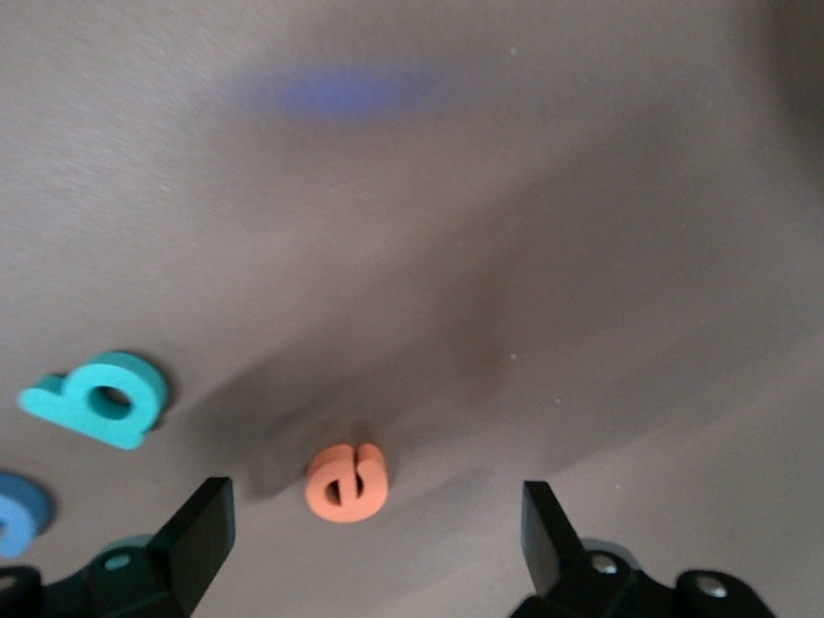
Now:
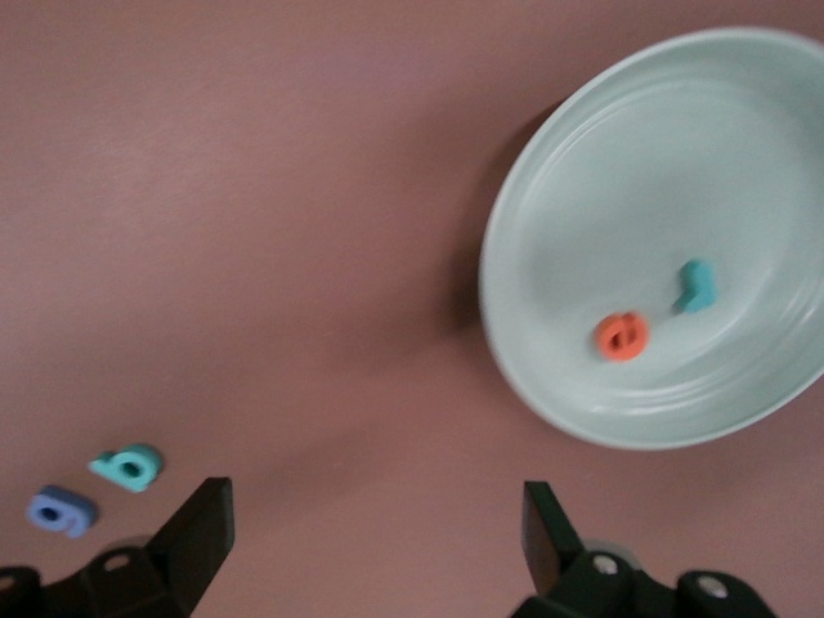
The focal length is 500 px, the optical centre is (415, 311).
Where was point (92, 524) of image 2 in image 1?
[42, 529]
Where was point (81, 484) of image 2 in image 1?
[12, 449]
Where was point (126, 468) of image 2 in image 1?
[102, 398]
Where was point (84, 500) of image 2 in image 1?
[25, 482]
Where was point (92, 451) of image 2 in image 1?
[23, 371]
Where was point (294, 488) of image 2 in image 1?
[428, 416]
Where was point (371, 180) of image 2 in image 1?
out of view
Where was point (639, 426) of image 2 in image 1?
out of view
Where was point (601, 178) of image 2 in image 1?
out of view
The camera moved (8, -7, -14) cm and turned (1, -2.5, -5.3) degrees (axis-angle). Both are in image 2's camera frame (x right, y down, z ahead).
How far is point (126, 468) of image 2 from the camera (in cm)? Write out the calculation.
In image 1: (102, 398)
Lens distortion: small
Corrected for the turn = (102, 398) rotated by (-1, 2.5, 5.3) degrees = (124, 377)
Shift in y = 377 - 468 = -91 px
Pixels from centre = 377 - 311 = 66 px
Depth = (focal length × move down - pixels from centre × move ahead) / shift = (500 × (-7) - 66 × (-14)) / (-91) = (-3500 - (-924)) / (-91) = -2576 / (-91) = 28.3 cm
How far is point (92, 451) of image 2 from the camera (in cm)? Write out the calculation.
In image 1: (23, 371)
Lens distortion: small
Corrected for the turn = (23, 371) rotated by (-1, 2.5, 5.3) degrees = (52, 343)
Shift in y = 343 - 451 = -108 px
Pixels from centre = 343 - 311 = 32 px
Depth = (focal length × move down - pixels from centre × move ahead) / shift = (500 × (-7) - 32 × (-14)) / (-108) = (-3500 - (-448)) / (-108) = -3052 / (-108) = 28.3 cm
